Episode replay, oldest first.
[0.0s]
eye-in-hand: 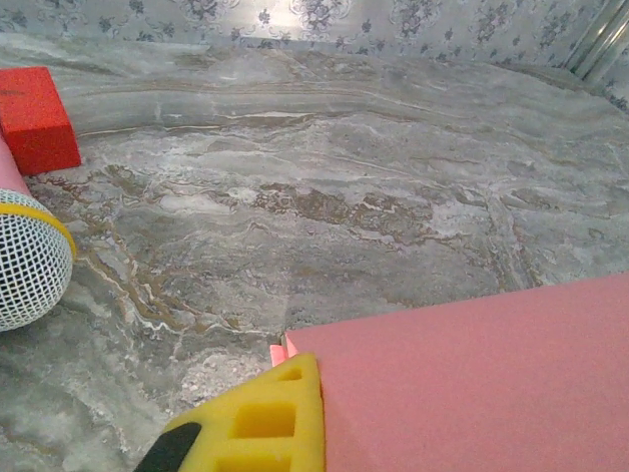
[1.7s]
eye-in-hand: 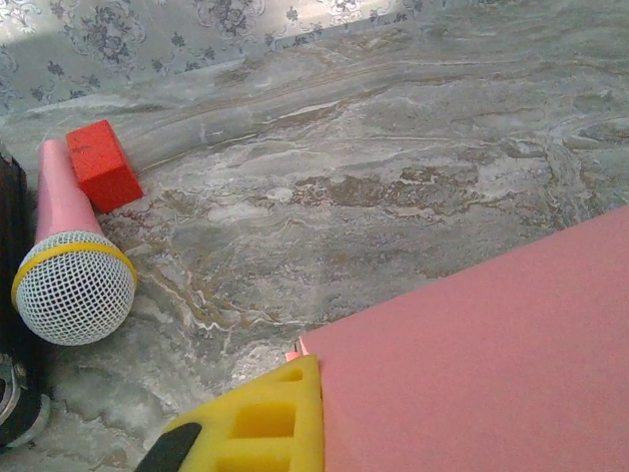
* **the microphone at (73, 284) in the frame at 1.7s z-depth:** 17.2 cm
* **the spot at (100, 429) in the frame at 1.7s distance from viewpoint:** 17.8 cm
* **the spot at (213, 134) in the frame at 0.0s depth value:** 27.6 cm
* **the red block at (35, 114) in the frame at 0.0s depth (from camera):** 20.7 cm
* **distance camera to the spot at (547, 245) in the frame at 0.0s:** 27.6 cm
